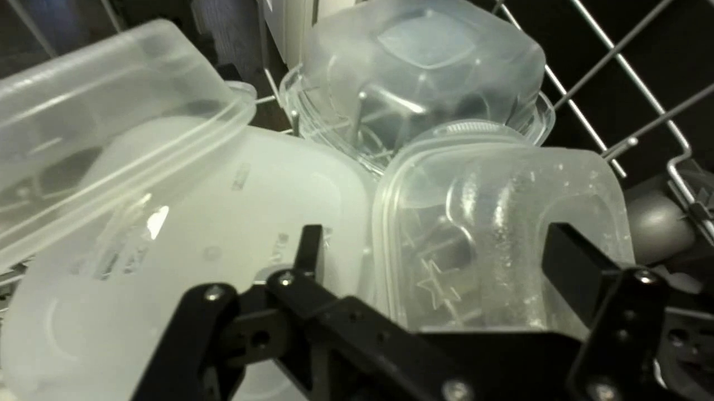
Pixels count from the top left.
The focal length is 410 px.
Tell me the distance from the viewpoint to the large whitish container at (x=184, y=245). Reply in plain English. It's about 17.3 cm away.
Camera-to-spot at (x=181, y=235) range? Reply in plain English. Roughly 17.5 cm.
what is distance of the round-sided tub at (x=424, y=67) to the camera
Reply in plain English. The round-sided tub at (x=424, y=67) sits about 26.1 cm away.
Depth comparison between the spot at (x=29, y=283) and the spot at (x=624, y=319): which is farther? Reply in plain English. My answer is the spot at (x=29, y=283).
